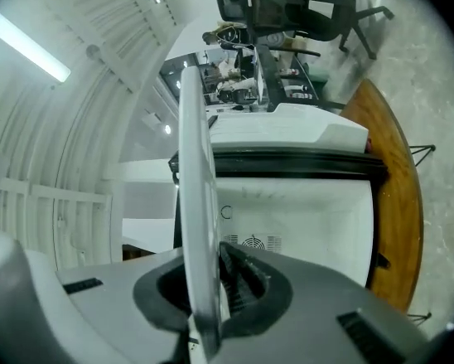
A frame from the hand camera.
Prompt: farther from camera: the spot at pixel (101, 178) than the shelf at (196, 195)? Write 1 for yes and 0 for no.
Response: 1

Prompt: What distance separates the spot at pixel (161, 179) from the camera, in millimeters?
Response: 1194

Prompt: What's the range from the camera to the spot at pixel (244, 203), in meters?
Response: 0.441

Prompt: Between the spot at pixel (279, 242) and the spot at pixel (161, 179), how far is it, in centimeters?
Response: 120.1

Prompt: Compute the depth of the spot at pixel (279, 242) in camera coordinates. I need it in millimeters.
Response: 399

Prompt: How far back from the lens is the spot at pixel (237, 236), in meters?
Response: 0.416

